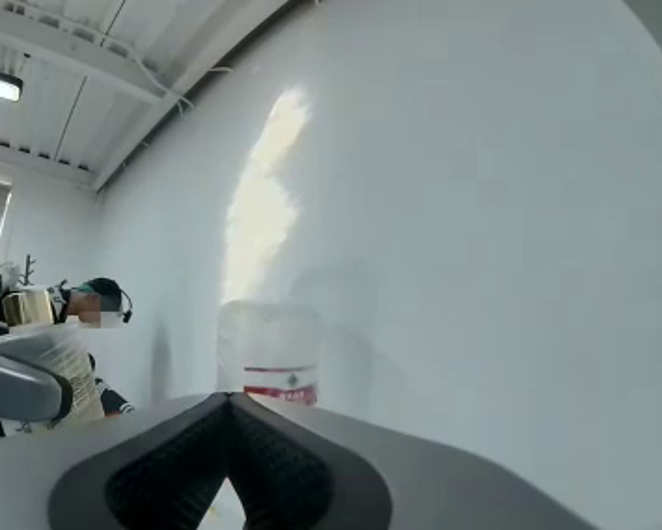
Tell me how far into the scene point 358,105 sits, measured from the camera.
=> 35.1 in
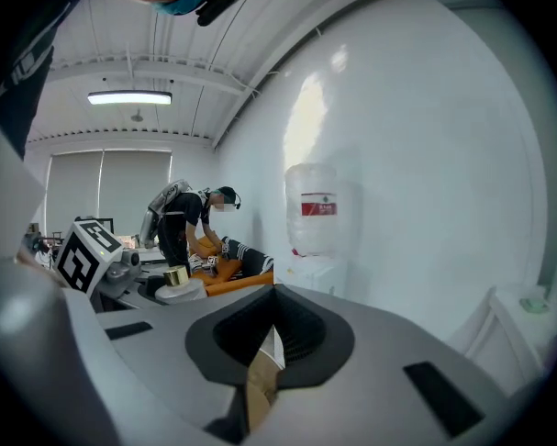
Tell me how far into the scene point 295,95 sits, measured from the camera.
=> 36.7 in
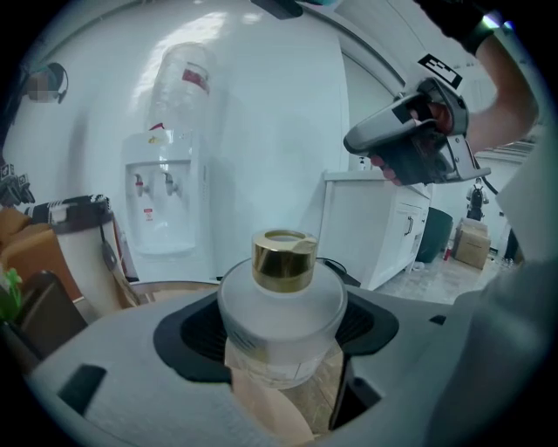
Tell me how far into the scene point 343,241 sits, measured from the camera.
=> 30.6 in
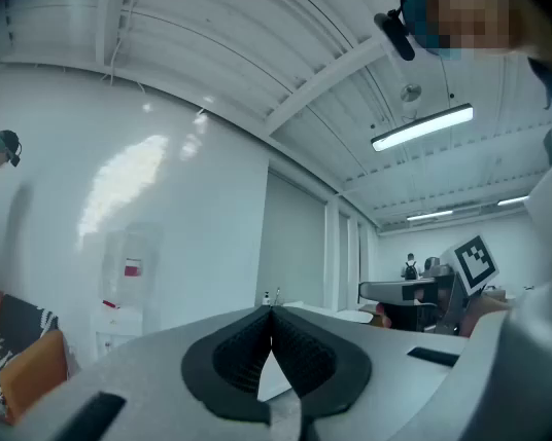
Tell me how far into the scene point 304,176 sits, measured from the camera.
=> 93.0 in
